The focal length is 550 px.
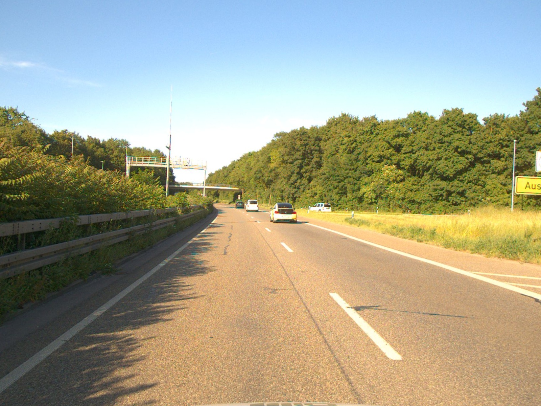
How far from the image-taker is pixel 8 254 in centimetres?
761

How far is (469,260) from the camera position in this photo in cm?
1535

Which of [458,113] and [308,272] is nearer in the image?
[308,272]

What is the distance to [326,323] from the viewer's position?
7038 mm

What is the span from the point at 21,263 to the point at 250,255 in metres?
8.74

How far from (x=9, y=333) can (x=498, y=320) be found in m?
6.29

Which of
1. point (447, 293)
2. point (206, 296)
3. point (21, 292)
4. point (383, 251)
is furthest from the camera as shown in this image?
point (383, 251)

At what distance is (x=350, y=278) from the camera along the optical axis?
11.3m

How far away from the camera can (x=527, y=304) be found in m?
8.70

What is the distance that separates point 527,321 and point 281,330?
3414 millimetres

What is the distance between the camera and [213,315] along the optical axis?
761 cm

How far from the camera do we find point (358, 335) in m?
6.58

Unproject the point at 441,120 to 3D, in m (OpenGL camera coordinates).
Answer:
(23.52, 10.87, -75.38)

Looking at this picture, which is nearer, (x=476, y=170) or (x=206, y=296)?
(x=206, y=296)

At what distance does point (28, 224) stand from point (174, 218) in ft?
56.1

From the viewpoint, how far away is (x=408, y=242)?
74.3ft

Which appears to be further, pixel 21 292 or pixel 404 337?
pixel 21 292

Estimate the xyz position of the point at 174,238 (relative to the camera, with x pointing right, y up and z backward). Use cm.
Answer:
(-401, -140, -2281)

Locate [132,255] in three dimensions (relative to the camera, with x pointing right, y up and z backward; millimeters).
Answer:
(-3773, -1369, -14929)

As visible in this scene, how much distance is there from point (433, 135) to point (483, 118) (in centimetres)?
701

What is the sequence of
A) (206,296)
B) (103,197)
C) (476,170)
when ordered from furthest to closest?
1. (476,170)
2. (103,197)
3. (206,296)

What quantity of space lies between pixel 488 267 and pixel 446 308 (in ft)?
20.1

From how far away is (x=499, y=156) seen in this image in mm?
77589
